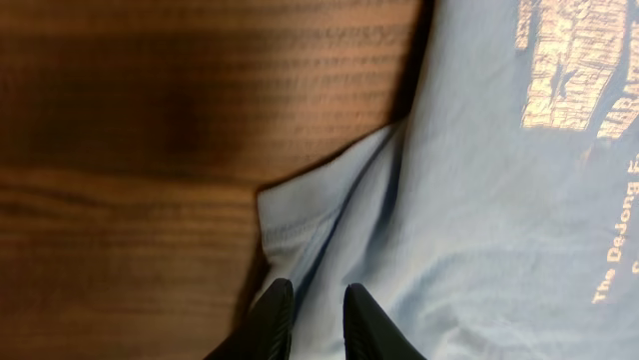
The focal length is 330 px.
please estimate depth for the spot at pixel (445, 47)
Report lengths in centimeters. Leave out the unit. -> 12.0
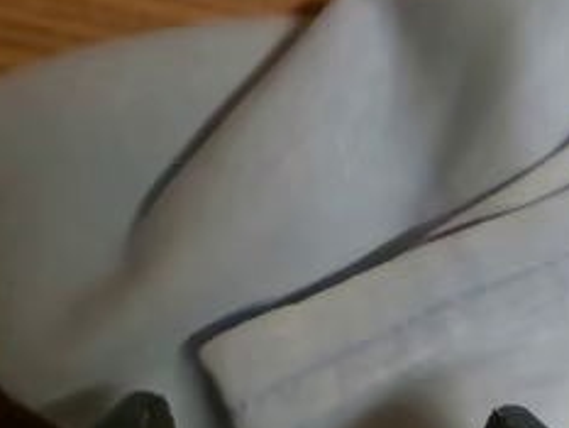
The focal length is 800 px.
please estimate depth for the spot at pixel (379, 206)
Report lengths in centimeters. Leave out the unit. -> 12.4
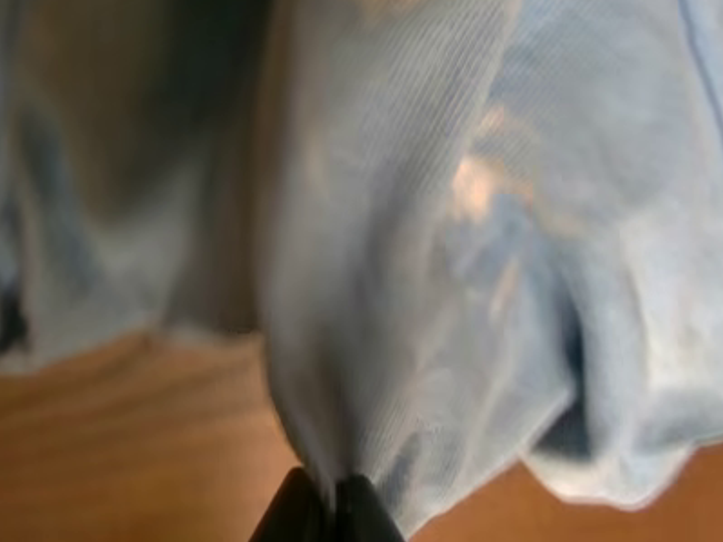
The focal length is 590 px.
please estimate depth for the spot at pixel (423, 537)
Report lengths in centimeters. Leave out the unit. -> 20.2
